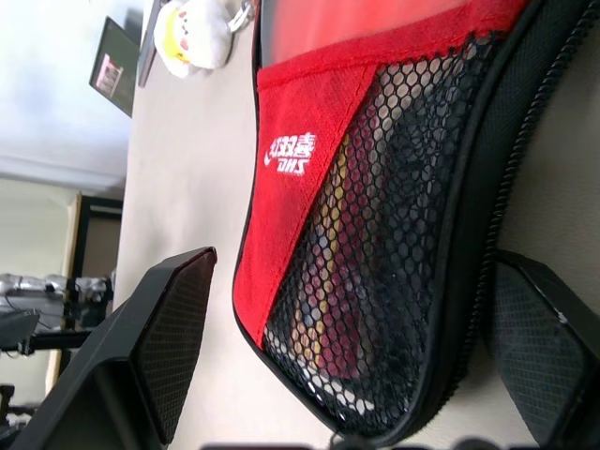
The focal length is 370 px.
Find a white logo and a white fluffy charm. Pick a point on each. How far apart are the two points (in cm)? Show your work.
White logo: pixel (291, 150), depth ≈ 14.4 cm
White fluffy charm: pixel (192, 32), depth ≈ 27.7 cm
Offset across the image ≈ 13.9 cm
Depth offset = 27.7 - 14.4 = 13.3 cm
Straight-line distance = √(offset across the image² + depth offset²) = √(13.9² + 13.3²) = 19.2 cm
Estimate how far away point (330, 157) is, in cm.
12.2
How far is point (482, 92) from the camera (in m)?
0.077
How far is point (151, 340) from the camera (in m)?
0.063
